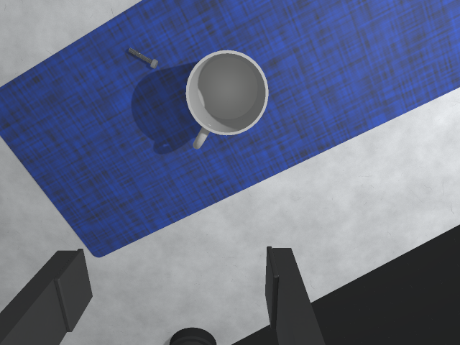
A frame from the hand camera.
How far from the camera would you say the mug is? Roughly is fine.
412mm
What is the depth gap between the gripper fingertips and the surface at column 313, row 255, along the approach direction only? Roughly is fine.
329mm
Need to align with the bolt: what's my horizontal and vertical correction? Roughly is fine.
Left: 92mm, up: 87mm
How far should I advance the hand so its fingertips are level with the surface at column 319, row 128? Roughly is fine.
330mm
